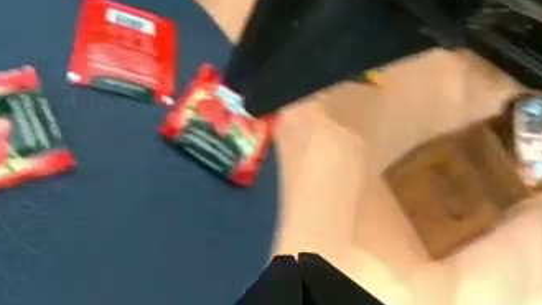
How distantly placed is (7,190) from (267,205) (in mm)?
157

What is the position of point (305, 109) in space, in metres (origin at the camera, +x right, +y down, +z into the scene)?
(0.026, -0.032, 0.418)

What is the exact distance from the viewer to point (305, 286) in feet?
0.292

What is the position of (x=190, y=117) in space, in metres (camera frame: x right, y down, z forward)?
(-0.053, -0.022, 0.352)

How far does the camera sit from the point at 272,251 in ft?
1.095

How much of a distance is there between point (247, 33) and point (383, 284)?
8.50 inches

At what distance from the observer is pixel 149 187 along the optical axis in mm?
316

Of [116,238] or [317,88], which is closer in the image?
[317,88]

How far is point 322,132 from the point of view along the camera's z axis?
414 millimetres

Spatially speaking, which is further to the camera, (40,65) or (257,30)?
(40,65)

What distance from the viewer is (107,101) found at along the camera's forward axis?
0.336m

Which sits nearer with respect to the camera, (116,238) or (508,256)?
(116,238)

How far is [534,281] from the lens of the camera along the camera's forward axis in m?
0.441

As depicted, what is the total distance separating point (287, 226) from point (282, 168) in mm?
44

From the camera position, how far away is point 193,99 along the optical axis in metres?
0.363

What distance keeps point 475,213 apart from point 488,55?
283 millimetres

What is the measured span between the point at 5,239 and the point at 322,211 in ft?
0.663

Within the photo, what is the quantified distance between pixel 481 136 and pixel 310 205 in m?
0.163

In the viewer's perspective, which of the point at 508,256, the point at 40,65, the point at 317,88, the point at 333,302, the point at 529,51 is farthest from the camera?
the point at 529,51

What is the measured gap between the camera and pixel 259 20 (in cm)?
22.0

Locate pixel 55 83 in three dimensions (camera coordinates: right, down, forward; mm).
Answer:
(-132, -42, 324)

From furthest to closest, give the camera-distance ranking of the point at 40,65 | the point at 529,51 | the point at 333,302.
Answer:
1. the point at 529,51
2. the point at 40,65
3. the point at 333,302

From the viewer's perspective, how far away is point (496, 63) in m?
0.596
